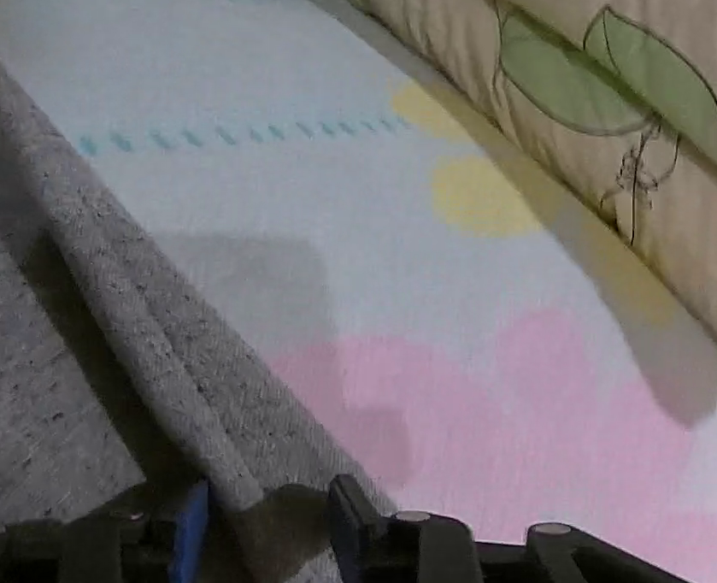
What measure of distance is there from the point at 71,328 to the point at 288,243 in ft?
0.34

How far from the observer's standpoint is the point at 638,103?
15.61 inches

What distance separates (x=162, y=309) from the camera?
0.484 ft

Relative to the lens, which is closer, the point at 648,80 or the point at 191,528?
the point at 191,528

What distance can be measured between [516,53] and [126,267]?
1.214ft

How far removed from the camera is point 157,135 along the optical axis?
0.24 metres

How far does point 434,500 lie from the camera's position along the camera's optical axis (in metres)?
0.19

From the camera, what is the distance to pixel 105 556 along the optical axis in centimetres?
7.3

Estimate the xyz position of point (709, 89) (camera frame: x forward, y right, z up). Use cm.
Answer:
(35.0, 22.9, 13.2)

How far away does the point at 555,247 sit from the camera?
363mm

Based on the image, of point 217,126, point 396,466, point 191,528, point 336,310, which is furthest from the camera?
point 217,126

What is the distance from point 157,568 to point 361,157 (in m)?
0.25

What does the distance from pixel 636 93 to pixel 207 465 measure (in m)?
0.39

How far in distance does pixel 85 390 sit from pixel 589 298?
28.3 centimetres

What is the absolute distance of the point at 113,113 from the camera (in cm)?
23.3

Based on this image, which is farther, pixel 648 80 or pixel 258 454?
pixel 648 80

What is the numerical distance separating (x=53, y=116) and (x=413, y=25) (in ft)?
1.07

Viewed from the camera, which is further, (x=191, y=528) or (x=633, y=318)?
(x=633, y=318)

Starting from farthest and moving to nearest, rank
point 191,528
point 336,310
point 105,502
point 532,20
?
1. point 532,20
2. point 336,310
3. point 105,502
4. point 191,528

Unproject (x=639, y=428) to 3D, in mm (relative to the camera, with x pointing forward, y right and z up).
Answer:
(284, 139, -64)

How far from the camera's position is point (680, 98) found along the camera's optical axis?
36.5 centimetres

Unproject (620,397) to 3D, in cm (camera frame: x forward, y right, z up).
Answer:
(29.2, 13.0, -4.9)

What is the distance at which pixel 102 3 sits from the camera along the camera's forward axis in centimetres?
29.3
